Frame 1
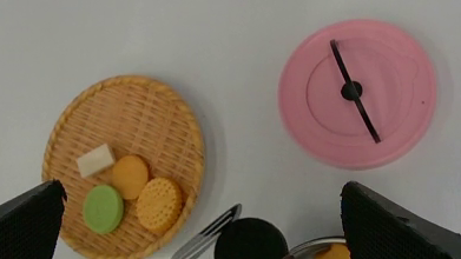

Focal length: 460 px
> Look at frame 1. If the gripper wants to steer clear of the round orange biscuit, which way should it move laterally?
right
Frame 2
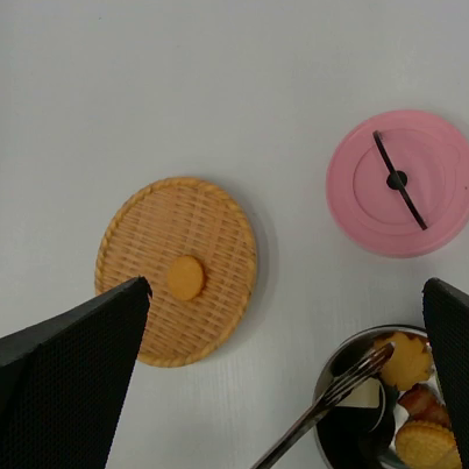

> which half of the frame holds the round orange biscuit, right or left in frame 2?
right
